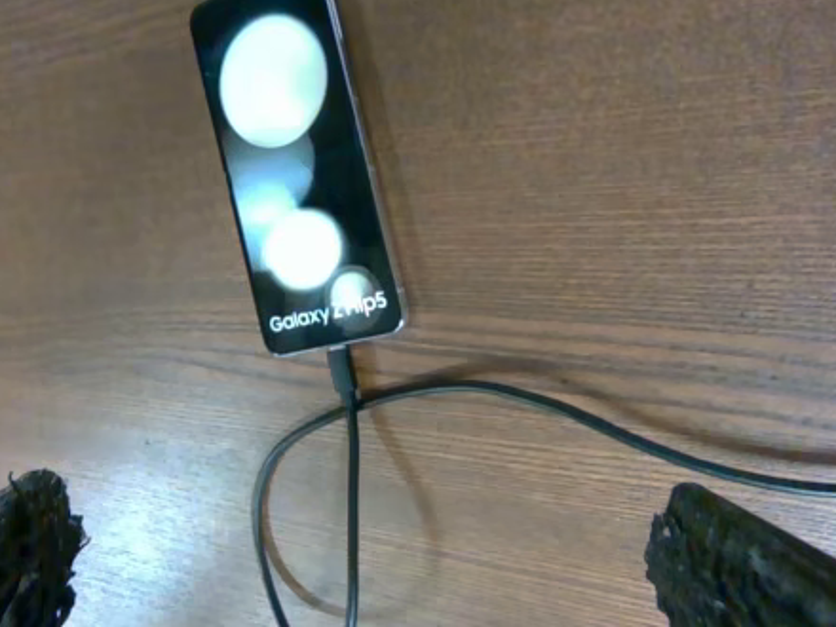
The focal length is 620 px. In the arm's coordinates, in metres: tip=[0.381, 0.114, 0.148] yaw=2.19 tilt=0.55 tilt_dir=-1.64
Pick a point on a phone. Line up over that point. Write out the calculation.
Phone: pixel (265, 27)
Where the gripper would land: (548, 342)
Offset right in the picture: about -0.122 m
Offset up in the picture: about 0.131 m
Picture right, in the arm's axes = (cos(yaw), sin(yaw)) = (cos(2.19), sin(2.19)) = (-0.580, 0.814)
Picture up, in the arm's axes = (-sin(yaw), cos(yaw)) = (-0.814, -0.580)
Move = offset right * picture right + offset up * picture up = -0.122 * (-0.580, 0.814) + 0.131 * (-0.814, -0.580) = (-0.036, -0.175) m
Goal = tip + move = (0.381, 0.114) + (-0.036, -0.175) = (0.345, -0.061) m
Distance to move = sqrt((-0.036)^2 + (-0.175)^2) = 0.179 m
Already lined up (within 0.02 m)? 0.179 >= 0.02, so no
